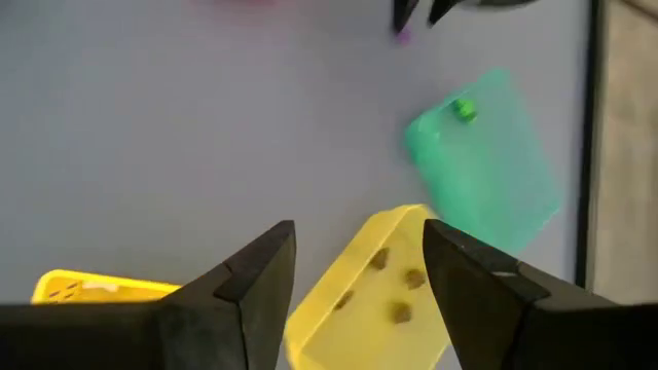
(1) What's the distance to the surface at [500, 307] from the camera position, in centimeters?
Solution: 6.7 centimetres.
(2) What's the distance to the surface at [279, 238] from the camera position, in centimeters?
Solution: 9.1 centimetres.
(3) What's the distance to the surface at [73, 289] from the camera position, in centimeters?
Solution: 24.5 centimetres.
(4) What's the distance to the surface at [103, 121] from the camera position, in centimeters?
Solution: 27.3 centimetres.
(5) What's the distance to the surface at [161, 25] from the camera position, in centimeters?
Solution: 29.4 centimetres.
